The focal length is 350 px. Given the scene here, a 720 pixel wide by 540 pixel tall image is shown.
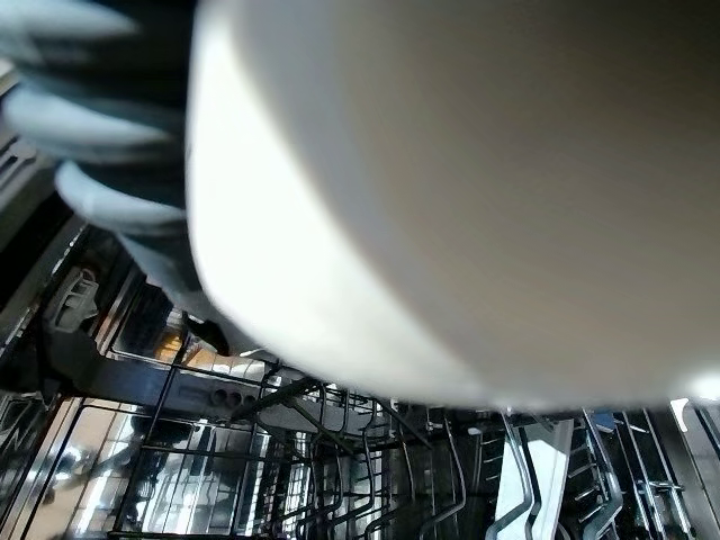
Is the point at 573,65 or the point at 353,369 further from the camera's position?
the point at 353,369

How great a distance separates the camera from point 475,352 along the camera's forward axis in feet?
0.34

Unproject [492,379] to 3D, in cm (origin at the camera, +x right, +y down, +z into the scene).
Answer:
(4.5, 2.8, 10.6)

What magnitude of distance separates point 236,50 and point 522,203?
3.04 inches

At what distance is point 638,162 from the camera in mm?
80

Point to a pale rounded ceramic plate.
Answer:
(473, 191)

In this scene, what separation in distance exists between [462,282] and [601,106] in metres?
0.05

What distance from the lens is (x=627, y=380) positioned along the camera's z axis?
0.10m

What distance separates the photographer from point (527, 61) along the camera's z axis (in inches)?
3.06

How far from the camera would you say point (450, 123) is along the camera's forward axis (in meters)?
0.08

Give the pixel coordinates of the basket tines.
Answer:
(451,484)

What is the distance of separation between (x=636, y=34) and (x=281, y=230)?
9.1 centimetres

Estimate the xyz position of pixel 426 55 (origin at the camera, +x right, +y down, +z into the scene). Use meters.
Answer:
(0.019, -0.052, 0.080)

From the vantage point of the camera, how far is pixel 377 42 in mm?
79

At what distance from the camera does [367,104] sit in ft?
0.27

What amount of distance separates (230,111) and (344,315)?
64mm

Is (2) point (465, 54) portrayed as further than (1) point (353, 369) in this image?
No

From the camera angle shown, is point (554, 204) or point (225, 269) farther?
point (225, 269)

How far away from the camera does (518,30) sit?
76 millimetres
